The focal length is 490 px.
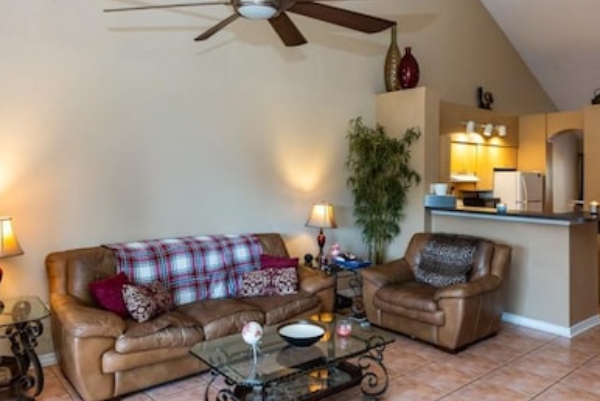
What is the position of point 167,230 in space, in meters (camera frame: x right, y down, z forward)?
(-1.18, 0.26, 4.43)

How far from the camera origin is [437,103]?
547 centimetres

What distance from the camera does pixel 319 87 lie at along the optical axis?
5.38 m

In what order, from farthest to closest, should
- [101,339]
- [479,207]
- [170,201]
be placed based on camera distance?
[479,207] > [170,201] > [101,339]

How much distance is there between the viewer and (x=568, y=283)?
4372 millimetres

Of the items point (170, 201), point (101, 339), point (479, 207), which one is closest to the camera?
point (101, 339)

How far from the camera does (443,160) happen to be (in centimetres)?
600

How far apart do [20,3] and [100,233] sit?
6.05 feet

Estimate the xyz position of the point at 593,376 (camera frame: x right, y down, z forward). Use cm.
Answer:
(211, 126, 357)

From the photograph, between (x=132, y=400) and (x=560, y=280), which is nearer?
(x=132, y=400)

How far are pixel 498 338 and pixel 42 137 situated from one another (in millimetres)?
4148

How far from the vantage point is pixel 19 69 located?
3628mm

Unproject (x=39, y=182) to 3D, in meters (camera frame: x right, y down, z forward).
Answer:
(-1.98, -0.15, 3.80)

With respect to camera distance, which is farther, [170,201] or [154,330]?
[170,201]

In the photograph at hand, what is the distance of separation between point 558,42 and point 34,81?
23.3ft

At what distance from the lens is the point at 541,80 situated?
8.25 m

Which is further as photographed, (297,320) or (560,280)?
(560,280)

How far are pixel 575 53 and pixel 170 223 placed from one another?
658 cm

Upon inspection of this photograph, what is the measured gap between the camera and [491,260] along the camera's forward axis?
14.3 feet

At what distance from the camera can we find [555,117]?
6.95 meters

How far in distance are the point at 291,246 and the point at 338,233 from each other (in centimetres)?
67

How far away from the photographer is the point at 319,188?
552cm

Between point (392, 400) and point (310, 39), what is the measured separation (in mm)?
3702
